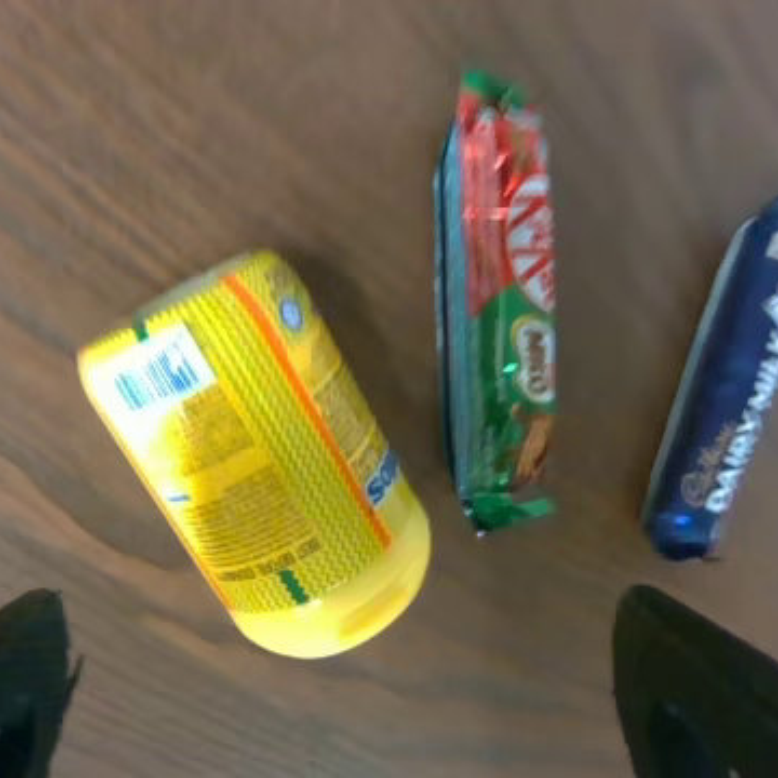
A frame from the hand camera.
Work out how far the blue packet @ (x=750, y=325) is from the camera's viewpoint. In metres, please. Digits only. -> 0.26
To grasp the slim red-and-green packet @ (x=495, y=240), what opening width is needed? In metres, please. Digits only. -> 0.04
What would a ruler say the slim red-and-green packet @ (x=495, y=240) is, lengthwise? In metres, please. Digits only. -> 0.14
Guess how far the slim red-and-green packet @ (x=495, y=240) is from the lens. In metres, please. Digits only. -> 0.21
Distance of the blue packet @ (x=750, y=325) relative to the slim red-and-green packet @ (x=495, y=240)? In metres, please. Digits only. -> 0.12
